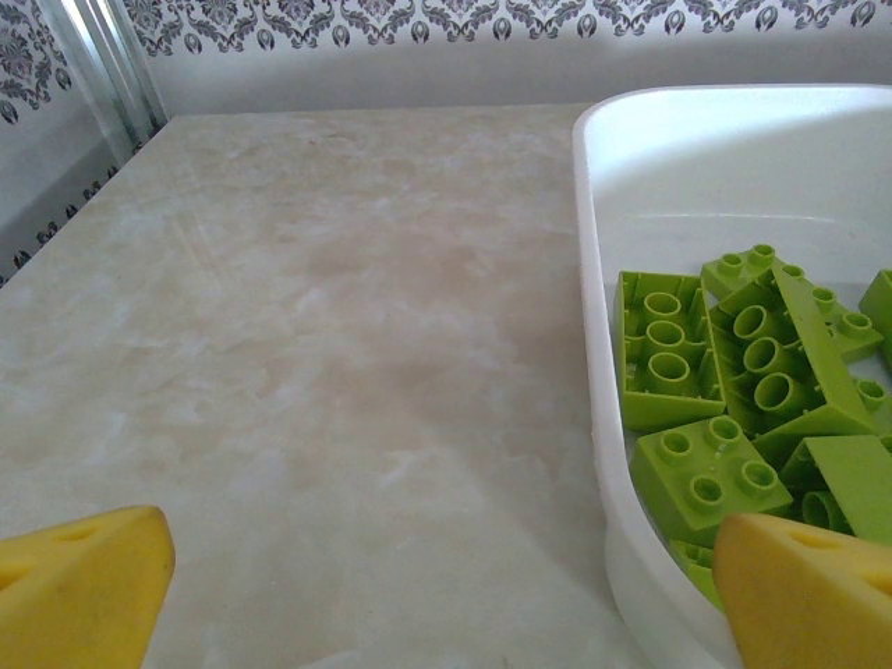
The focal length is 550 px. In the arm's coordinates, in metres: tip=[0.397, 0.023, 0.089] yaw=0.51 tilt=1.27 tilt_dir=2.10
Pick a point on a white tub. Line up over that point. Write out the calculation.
White tub: at (691, 174)
Spot straight below the gripper: below the picture
Offset right in the picture ≈ 0.112 m
Offset up in the picture ≈ 0.188 m
Picture right, in the arm's axes = (cos(yaw), sin(yaw)) = (cos(0.51), sin(0.51)) = (0.873, 0.488)
Picture up, in the arm's axes = (-sin(yaw), cos(yaw)) = (-0.488, 0.873)
Move = offset right * picture right + offset up * picture up = 0.112 * (0.873, 0.488) + 0.188 * (-0.488, 0.873) = (0.006, 0.219) m
Target = tip + move = (0.397, 0.023) + (0.006, 0.219) = (0.403, 0.242) m
Length of the move = sqrt(0.006^2 + 0.219^2) = 0.219 m
Lined up to begin with (within 0.02 m)? 0.219 >= 0.02, so no
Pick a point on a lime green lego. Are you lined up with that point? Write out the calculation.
Lime green lego: at (698, 473)
Spot straight below the gripper: below the picture
Offset right in the picture ≈ 0.073 m
Offset up in the picture ≈ 0.045 m
Picture right, in the arm's axes = (cos(yaw), sin(yaw)) = (cos(0.51), sin(0.51)) = (0.873, 0.488)
Picture up, in the arm's axes = (-sin(yaw), cos(yaw)) = (-0.488, 0.873)
Move = offset right * picture right + offset up * picture up = 0.073 * (0.873, 0.488) + 0.045 * (-0.488, 0.873) = (0.042, 0.075) m
Target = tip + move = (0.397, 0.023) + (0.042, 0.075) = (0.439, 0.098) m
Length of the move = sqrt(0.042^2 + 0.075^2) = 0.086 m
Lined up (within 0.02 m)? 0.086 >= 0.02, so no
